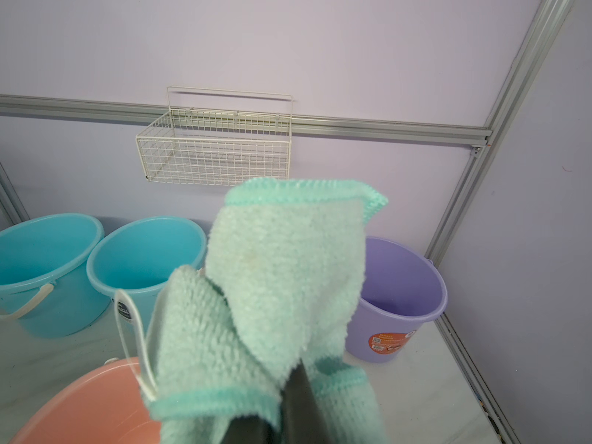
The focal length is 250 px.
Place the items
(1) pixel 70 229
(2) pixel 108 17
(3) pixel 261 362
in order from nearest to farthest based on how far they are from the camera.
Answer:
(3) pixel 261 362
(2) pixel 108 17
(1) pixel 70 229

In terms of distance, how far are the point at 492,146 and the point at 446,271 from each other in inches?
12.96

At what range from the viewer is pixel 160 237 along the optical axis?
0.58m

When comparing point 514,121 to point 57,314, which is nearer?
point 57,314

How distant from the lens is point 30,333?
0.49 metres

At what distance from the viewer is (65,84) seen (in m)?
0.48

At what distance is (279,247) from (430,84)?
61.9cm

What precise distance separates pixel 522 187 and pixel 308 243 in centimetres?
65.6

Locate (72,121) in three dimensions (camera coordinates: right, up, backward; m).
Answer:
(-0.513, 0.214, -0.519)

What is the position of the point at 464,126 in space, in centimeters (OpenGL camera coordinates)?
(37.5, 20.0, -59.4)

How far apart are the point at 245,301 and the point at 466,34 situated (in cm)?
65.6

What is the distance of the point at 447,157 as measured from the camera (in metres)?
0.64

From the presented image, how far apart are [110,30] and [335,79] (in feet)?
1.48

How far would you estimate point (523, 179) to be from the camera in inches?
21.43

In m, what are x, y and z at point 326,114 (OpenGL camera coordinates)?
(0.065, 0.223, -0.557)

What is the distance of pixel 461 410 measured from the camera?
50.6cm

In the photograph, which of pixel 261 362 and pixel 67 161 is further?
pixel 67 161

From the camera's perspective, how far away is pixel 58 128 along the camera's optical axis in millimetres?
526

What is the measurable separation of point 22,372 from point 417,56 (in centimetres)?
96.6

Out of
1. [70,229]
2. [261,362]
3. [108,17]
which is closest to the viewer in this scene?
[261,362]

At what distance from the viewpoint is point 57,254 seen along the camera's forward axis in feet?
1.74

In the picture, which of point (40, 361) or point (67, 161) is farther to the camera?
point (67, 161)

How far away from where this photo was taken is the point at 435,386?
0.53 meters
